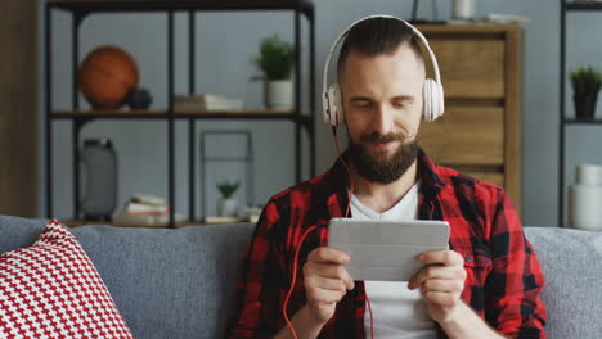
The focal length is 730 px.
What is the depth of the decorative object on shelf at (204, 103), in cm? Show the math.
Edges: (174, 103), (243, 102)
Real size: about 30.2 cm
Size in the image = sqrt((243 - 174)^2 + (103 - 102)^2) = 69 px
Distance from the camera = focal length * real size / size in the image = 730 * 30.2 / 69 = 319.5 cm
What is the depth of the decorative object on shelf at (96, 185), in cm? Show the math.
Edges: (99, 138), (99, 220)
Real size: about 37.1 cm
Size in the image = 220 - 138 = 82 px
Distance from the camera = focal length * real size / size in the image = 730 * 37.1 / 82 = 330.3 cm
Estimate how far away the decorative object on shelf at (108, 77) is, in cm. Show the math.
Edges: (108, 45), (108, 109)
Real size: about 28.1 cm
Size in the image = 109 - 45 = 64 px
Distance from the camera = focal length * real size / size in the image = 730 * 28.1 / 64 = 320.5 cm
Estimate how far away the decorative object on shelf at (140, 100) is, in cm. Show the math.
Edges: (125, 99), (153, 99)
Real size: about 12.2 cm
Size in the image = 153 - 125 = 28 px
Distance from the camera = focal length * real size / size in the image = 730 * 12.2 / 28 = 318.1 cm
